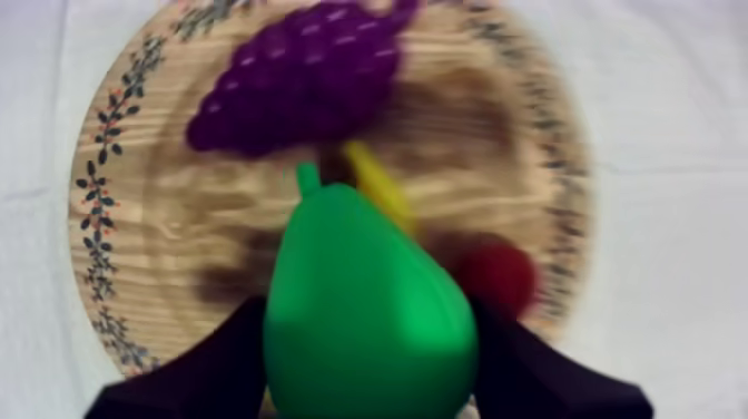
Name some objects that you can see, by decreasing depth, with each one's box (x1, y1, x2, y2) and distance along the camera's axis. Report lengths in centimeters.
round patterned plate: [69, 1, 589, 374], 23.3 cm
yellow toy banana: [343, 142, 415, 235], 21.6 cm
red toy fruit: [452, 241, 537, 319], 19.8 cm
purple toy grapes: [187, 0, 419, 157], 17.6 cm

